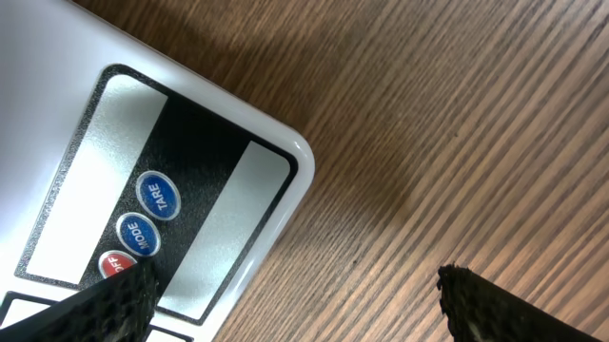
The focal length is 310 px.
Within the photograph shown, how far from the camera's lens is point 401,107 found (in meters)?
0.105

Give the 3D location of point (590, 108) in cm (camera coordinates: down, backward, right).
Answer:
(-2.3, -11.1, 10.3)

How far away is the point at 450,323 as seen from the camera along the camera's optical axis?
97 mm

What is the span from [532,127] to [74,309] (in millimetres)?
146

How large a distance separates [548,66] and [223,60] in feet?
0.360

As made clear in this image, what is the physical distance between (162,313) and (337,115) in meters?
0.087

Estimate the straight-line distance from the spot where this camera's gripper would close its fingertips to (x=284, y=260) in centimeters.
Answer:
2.3

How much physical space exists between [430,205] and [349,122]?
4.5 centimetres

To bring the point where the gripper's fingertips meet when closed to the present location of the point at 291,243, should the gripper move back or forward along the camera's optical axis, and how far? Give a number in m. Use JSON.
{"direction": "forward", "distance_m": 0.020}

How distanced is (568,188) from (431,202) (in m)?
0.056

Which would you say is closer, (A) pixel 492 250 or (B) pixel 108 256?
(B) pixel 108 256

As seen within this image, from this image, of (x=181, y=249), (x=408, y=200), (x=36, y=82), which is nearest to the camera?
(x=36, y=82)

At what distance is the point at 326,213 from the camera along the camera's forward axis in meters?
0.113

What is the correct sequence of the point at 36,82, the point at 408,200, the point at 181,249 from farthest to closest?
1. the point at 408,200
2. the point at 181,249
3. the point at 36,82

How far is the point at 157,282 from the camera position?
9.6 centimetres

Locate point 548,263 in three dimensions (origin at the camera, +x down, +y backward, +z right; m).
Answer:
(0.039, -0.128, 0.102)

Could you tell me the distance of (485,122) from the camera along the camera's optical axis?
0.357ft

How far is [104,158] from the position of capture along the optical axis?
0.081 metres

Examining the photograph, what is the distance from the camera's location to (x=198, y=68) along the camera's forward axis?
0.096m

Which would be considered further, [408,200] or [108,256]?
[408,200]

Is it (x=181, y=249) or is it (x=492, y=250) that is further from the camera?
(x=492, y=250)

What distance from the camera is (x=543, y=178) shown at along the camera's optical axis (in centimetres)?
11.7

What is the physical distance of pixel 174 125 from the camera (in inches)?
3.22

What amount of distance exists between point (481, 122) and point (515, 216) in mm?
42

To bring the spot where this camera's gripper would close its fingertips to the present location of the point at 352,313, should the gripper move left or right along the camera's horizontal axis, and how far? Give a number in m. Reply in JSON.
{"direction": "right", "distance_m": 0.020}

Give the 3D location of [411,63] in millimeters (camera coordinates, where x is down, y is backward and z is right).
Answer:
(-36, -101, 35)

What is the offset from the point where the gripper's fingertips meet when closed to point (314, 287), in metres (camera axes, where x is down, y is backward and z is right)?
(0.012, -0.026, 0.004)
